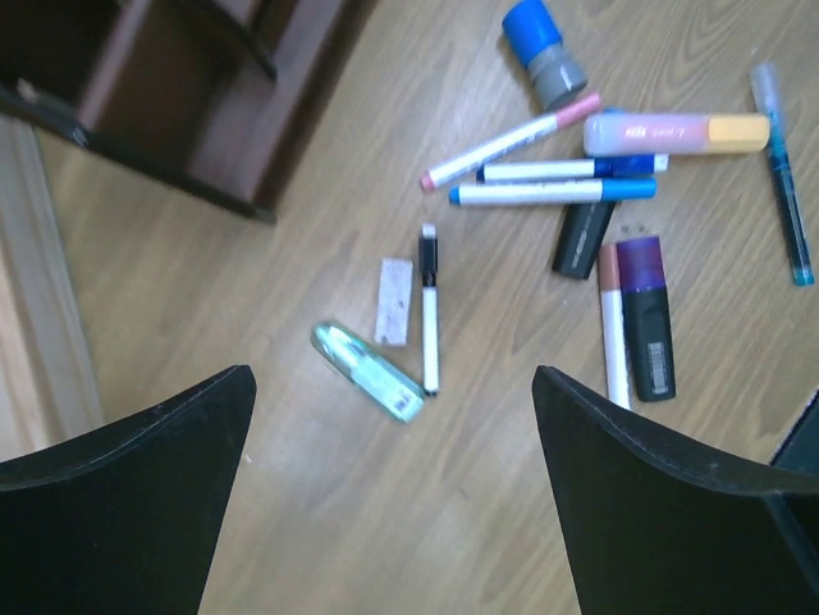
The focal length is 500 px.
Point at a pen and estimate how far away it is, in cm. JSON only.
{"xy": [428, 242], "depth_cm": 31.8}
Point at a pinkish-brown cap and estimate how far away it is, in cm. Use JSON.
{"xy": [607, 259], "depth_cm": 32.1}
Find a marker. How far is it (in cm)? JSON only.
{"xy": [550, 122], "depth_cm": 31.4}
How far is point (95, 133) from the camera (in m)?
0.207
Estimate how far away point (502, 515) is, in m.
0.340
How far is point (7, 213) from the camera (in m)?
0.301
